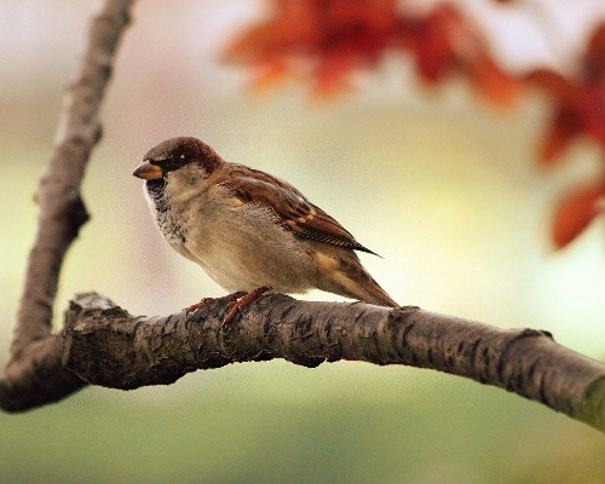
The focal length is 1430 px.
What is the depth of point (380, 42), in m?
0.76
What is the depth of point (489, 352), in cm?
49.5
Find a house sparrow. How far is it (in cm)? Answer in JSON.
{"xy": [249, 228], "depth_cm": 69.7}
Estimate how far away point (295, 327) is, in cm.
55.9
